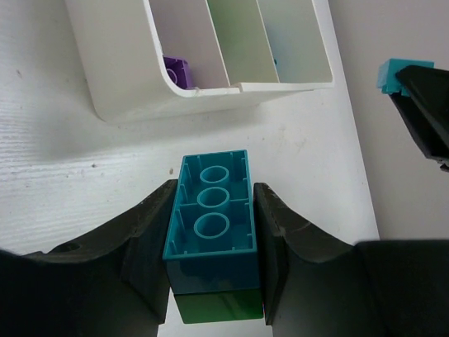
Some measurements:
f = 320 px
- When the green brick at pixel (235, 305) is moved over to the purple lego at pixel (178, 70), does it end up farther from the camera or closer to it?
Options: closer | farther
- farther
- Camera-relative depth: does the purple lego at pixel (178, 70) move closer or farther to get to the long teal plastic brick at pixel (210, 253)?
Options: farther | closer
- closer
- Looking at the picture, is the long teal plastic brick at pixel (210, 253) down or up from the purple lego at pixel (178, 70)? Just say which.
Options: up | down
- down
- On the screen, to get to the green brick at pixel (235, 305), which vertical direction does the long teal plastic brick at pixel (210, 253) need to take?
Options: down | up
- down
